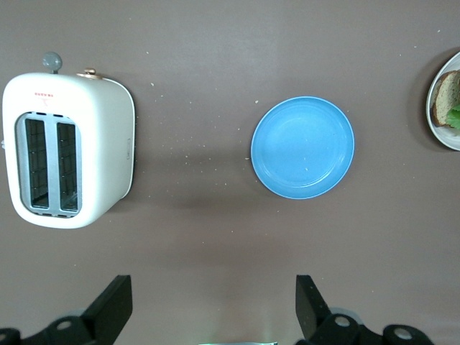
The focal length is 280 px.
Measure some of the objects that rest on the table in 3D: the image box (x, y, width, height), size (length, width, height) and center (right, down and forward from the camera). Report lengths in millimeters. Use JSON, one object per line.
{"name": "white toaster", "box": [3, 54, 132, 175], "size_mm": [232, 133, 166], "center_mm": [-240, -54, 459]}
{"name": "blue plate", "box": [251, 96, 103, 103], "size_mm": [194, 192, 19], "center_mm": [141, -45, 544]}

